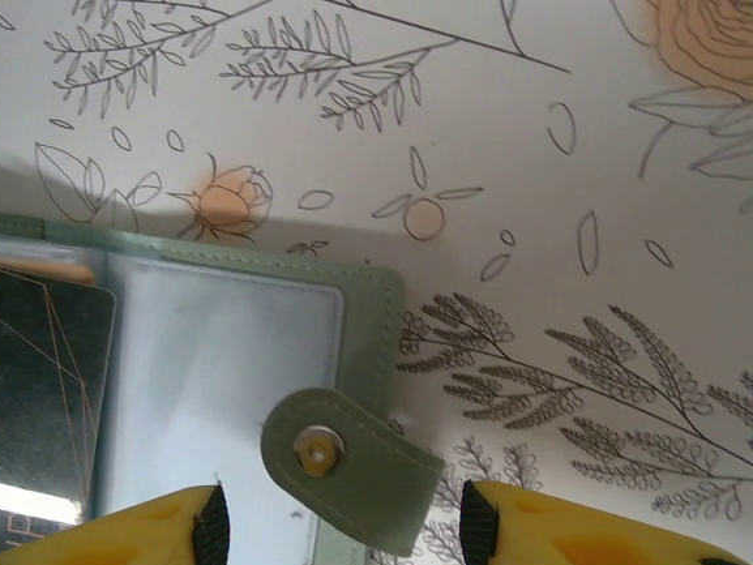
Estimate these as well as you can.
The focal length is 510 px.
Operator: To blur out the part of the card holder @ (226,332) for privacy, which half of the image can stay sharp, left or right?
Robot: Right.
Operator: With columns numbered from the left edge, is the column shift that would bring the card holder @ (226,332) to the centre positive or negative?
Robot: Positive.
